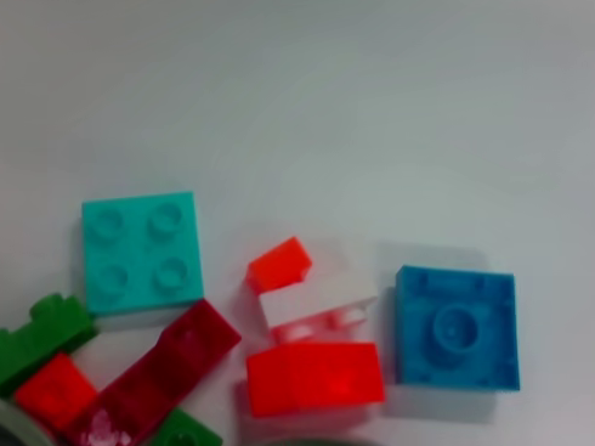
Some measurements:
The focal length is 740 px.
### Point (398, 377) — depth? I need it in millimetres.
It's 202 millimetres away.

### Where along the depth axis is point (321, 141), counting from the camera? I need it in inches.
The camera is 8.8 inches from point (321, 141).

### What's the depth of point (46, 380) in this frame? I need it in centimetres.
About 18.6 centimetres from the camera.

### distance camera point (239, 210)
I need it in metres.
That's 0.215 metres.

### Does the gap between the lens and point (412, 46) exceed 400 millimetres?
No

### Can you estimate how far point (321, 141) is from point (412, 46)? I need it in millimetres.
Straight line: 45 millimetres.

